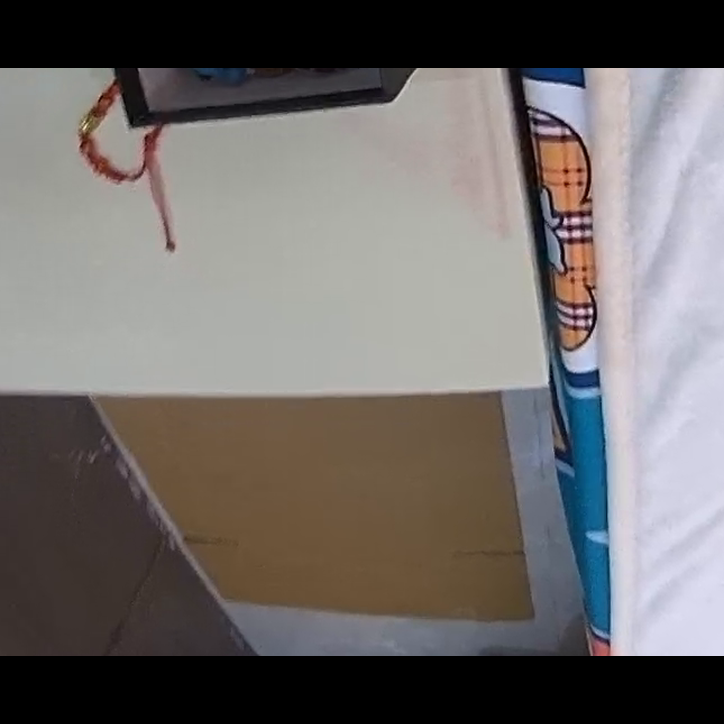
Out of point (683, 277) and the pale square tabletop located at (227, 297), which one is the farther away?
the pale square tabletop located at (227, 297)
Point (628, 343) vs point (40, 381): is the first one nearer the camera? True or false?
true
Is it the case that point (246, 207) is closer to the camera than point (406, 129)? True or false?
false
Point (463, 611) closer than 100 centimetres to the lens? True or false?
false
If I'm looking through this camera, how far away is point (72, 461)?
110.8 centimetres
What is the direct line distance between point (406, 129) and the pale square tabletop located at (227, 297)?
13.5 centimetres
